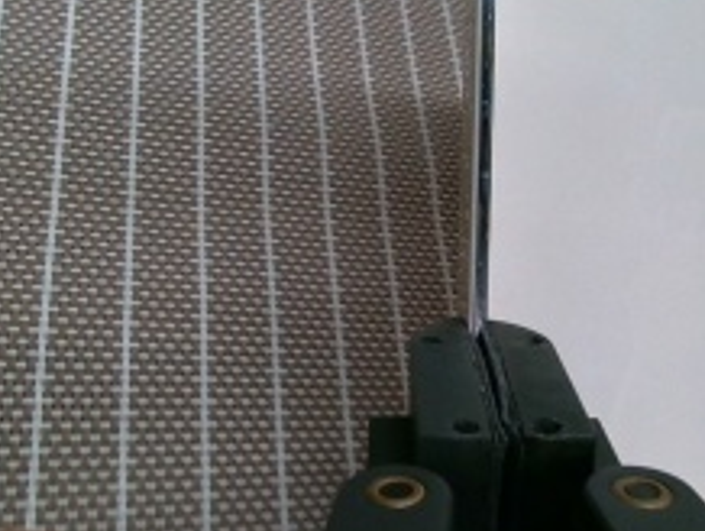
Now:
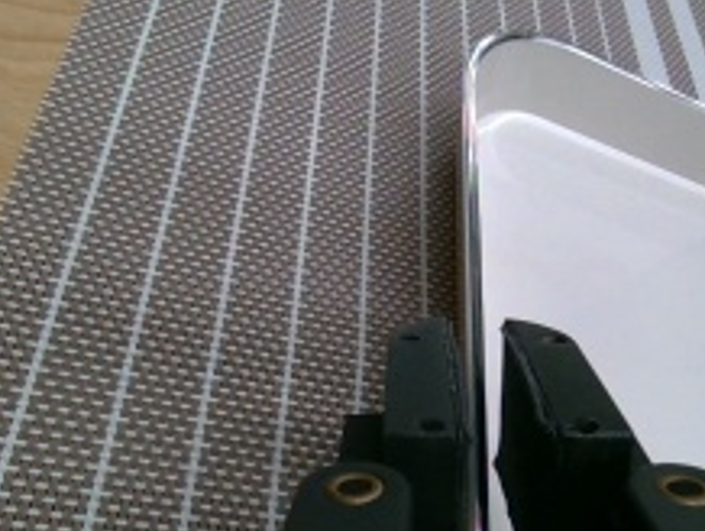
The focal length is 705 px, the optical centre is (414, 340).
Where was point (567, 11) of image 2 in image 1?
out of view
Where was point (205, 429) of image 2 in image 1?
[62, 165]
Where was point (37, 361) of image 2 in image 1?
out of view
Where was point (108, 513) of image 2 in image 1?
out of view
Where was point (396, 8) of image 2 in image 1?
out of view
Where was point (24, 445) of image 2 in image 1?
out of view
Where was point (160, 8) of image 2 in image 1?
out of view
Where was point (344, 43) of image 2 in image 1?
out of view
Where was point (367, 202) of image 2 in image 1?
out of view
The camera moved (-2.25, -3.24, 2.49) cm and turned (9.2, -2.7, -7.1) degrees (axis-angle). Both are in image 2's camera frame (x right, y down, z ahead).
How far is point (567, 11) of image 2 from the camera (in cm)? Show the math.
Match in image 1: out of view, so can't triangulate
Depth ≈ 22.3 cm
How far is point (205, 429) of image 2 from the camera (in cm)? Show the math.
Match in image 1: (62, 165)
Lens distortion: small
With the camera's turn undone = (62, 165) rotated by (-9.2, 2.7, 7.1) degrees = (128, 246)
Disparity in y = 246 - 429 = -183 px
Pixels from centre = 246 - 340 = -94 px
Depth = (focal length × move down - pixels from centre × move ahead) / disparity = (705 × (-3.24) - (-94) × 2.49) / (-183) = (-2284.2 - (-234.06)) / (-183) = -2050.14 / (-183) = 11.2 cm
